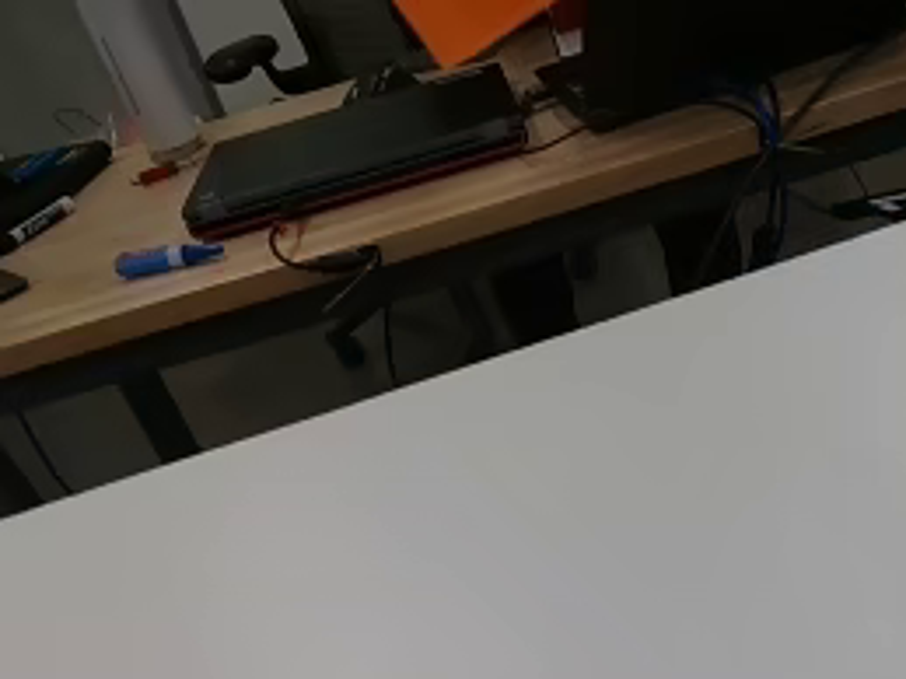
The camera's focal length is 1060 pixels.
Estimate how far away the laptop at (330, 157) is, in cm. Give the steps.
Real span: about 35.9 cm
Edge pixels: (186, 199), (516, 105)
Span in pixels = sqrt((516 - 186)^2 + (199 - 105)^2) = 343 px
Distance from the camera = focal length * real span / span in pixels = 1060 * 35.9 / 343 = 110.9 cm
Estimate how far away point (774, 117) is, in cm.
101.9
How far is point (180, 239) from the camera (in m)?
1.132
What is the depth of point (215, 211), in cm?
109.0
